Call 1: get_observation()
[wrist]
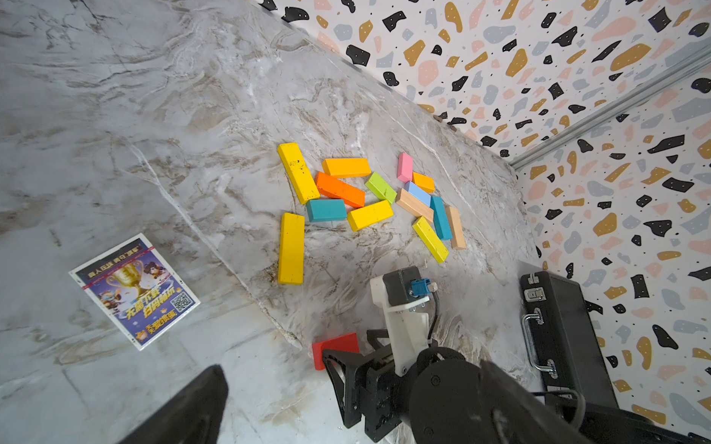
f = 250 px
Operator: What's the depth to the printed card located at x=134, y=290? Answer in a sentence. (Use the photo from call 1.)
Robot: It's about 23.3 cm away.
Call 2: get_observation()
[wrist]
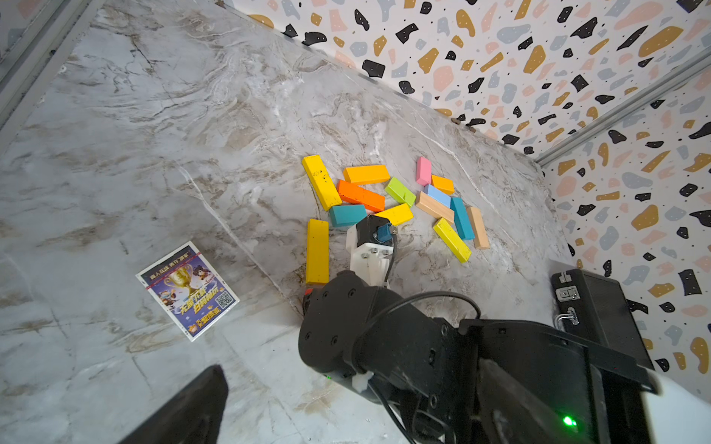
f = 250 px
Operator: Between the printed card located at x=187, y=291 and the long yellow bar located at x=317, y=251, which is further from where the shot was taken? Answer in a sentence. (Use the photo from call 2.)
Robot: The long yellow bar sits farther back.
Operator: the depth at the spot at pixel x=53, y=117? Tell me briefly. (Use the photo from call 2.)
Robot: 29.5 cm.
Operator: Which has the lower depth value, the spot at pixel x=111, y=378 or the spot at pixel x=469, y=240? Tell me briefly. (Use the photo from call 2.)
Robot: The spot at pixel x=111, y=378, I think.
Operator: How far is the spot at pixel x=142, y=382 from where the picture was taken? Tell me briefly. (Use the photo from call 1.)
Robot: Roughly 22.7 cm from the viewpoint.
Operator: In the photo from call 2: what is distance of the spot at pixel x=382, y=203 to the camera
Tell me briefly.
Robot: Looks like 45.7 cm.
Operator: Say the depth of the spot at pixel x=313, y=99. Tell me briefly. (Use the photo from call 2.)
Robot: About 49.6 cm from the camera.
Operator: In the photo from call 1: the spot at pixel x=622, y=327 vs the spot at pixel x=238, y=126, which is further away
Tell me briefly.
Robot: Farther: the spot at pixel x=622, y=327
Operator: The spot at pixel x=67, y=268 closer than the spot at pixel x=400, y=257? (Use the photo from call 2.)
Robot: yes
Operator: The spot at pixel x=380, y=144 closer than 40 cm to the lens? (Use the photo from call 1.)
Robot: no
